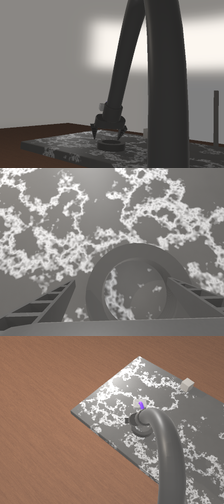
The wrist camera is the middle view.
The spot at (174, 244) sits 142 millimetres from the camera.
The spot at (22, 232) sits 150 millimetres from the camera.
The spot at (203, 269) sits 134 millimetres from the camera.
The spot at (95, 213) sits 154 millimetres from the camera.
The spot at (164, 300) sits 128 millimetres from the camera.
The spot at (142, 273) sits 135 millimetres from the camera.
